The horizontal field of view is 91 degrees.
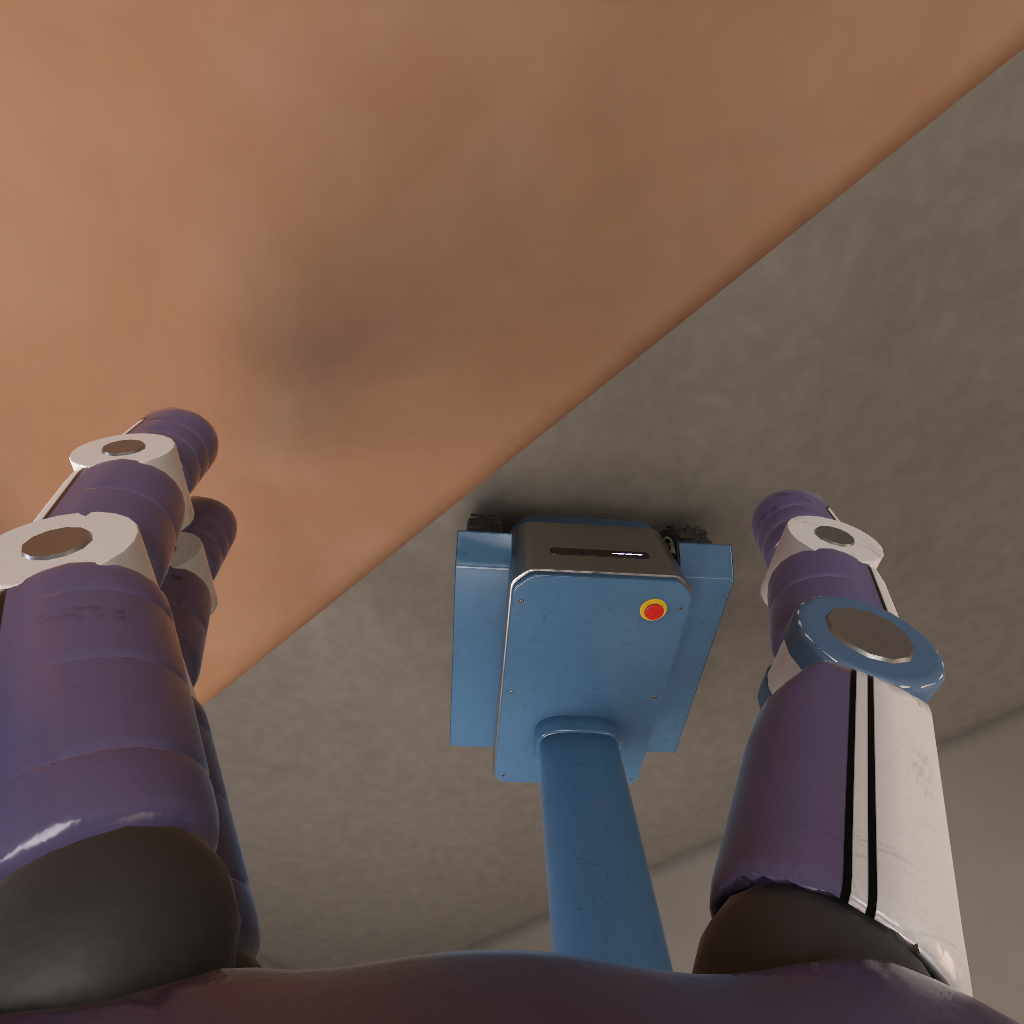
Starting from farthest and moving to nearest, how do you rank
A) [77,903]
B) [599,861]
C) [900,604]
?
[900,604] > [599,861] > [77,903]

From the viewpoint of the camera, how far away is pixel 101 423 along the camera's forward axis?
157 mm

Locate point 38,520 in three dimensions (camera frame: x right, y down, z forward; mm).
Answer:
(-66, 1, 71)

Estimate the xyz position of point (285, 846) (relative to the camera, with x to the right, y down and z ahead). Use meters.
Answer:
(-0.754, 1.114, 1.683)

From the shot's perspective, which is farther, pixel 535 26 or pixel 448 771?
pixel 448 771

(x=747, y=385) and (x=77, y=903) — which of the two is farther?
(x=747, y=385)

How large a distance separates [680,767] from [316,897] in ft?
4.643

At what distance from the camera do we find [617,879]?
2.478 ft

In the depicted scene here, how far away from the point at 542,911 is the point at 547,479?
1828 millimetres

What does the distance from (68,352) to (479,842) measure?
193.7 centimetres

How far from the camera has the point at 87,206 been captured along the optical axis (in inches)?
5.11

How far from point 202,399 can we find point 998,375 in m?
1.334

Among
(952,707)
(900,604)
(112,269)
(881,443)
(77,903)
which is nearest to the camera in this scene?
(77,903)

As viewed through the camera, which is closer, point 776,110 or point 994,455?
point 776,110

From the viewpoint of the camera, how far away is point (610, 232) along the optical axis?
0.445ft

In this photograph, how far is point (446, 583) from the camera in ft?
3.863

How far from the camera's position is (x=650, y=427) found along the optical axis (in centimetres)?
100.5

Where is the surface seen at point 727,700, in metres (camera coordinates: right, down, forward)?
(0.594, 0.520, 1.393)

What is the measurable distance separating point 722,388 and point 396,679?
104.0 centimetres

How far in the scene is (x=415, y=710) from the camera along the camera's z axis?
1382mm

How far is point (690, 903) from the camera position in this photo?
1656mm

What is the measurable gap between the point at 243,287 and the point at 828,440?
3.756ft

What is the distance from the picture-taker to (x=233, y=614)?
0.195 metres
